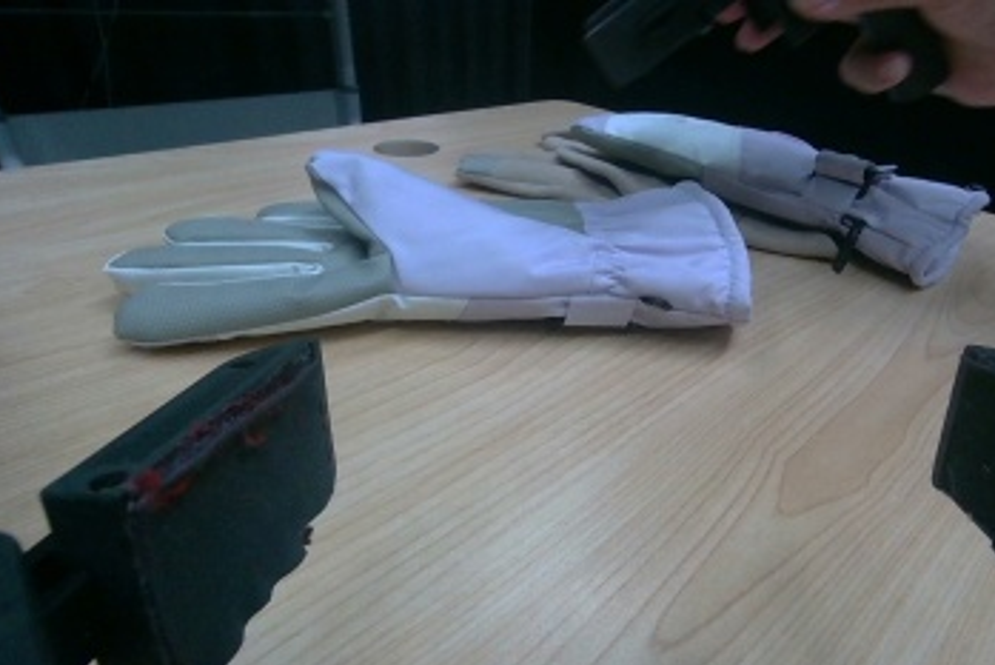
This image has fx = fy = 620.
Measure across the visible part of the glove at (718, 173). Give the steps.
True span ≈ 23.6 cm
Opposite edges: (571, 131), (960, 243)
Span in pixels = √((960 − 571)² + (243 − 131)²) = 405 px
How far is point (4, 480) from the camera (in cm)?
17.0
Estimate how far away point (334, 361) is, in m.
0.229
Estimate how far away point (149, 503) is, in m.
0.053
